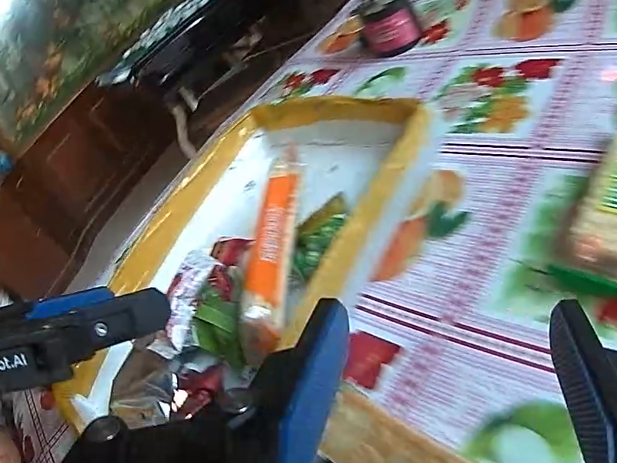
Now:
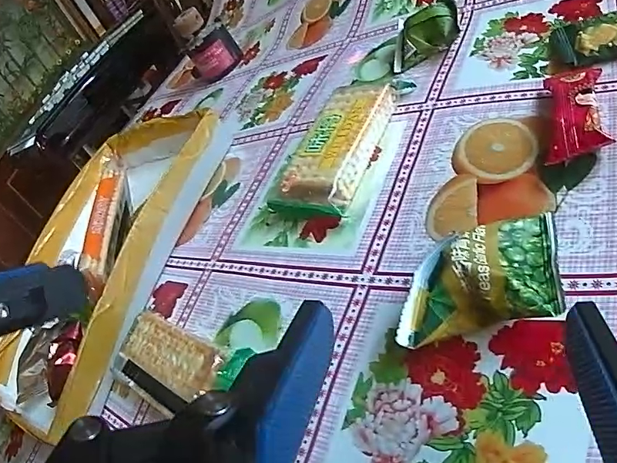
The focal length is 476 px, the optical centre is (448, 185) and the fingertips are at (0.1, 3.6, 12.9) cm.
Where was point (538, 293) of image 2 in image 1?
out of view
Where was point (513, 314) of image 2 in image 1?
out of view
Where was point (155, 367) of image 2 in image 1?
out of view
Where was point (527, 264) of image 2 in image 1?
out of view
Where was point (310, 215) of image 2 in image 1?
[614, 294]
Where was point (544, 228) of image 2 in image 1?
out of view
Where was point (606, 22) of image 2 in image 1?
out of view
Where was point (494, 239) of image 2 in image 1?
out of view
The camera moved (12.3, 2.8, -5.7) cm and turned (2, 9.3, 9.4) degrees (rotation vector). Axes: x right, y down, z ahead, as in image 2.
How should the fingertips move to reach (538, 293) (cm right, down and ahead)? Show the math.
Match in image 1: out of view, so can't triangulate
Estimated depth ≈ 15.6 cm
Right of the camera = (x − centre x) × depth / focal length = (538 − 448) × 15.6 / 476 = 2.9 cm
Down from the camera = (y − centre y) × depth / focal length = (293 − 185) × 15.6 / 476 = 3.5 cm
Offset = (right, down, depth) − fingertips = (2.9, 3.5, 15.6) − (0.1, 3.6, 12.9) = (2.8, -0.1, 2.7) cm
Would closing now pinch that exact spot? no
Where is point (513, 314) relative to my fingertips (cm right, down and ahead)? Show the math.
Match in image 1: out of view, so can't triangulate
Estimated depth ≈ 16.1 cm
Right of the camera ≈ 2.3 cm
Down from the camera ≈ 4.5 cm
Offset = (right, down, depth) − fingertips = (2.3, 4.5, 16.1) − (0.1, 3.6, 12.9) = (2.2, 0.9, 3.2) cm
Would closing now pinch that exact spot? no
